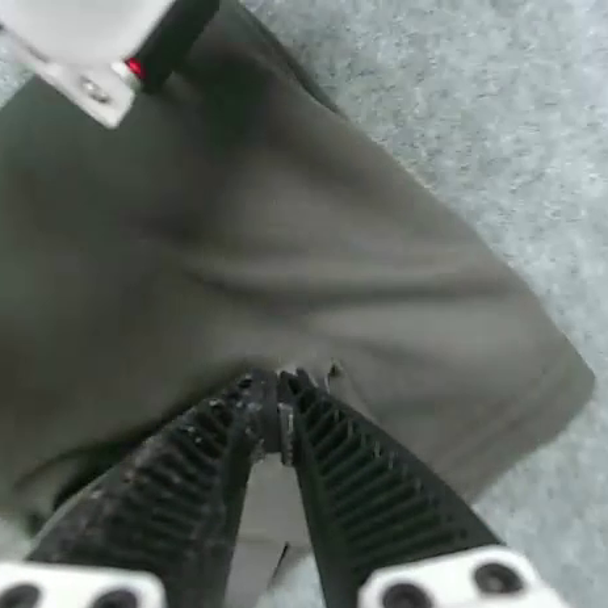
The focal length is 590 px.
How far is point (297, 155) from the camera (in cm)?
19.4
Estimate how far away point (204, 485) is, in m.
0.095
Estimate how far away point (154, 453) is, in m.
0.100
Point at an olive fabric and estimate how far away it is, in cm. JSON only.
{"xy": [100, 272], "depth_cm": 18.8}
